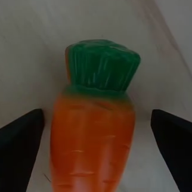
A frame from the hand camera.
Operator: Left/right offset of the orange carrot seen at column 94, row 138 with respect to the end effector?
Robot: 0.4 centimetres to the left
